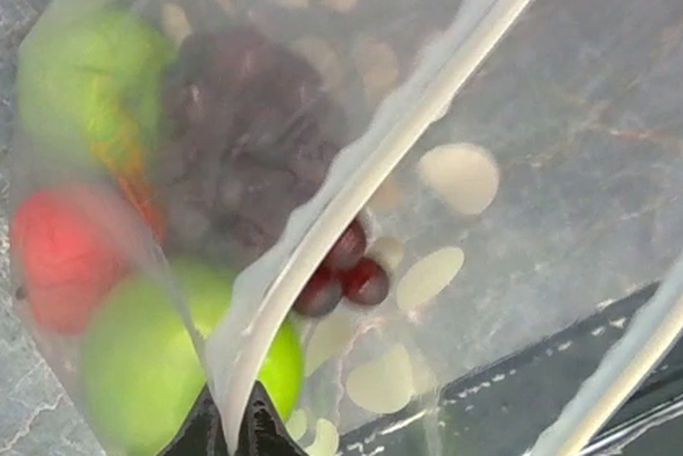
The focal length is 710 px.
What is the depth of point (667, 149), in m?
0.371
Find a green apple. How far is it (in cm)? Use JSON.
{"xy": [95, 56], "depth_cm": 32.0}
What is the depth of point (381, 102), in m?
0.347
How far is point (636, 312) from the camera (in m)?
0.384
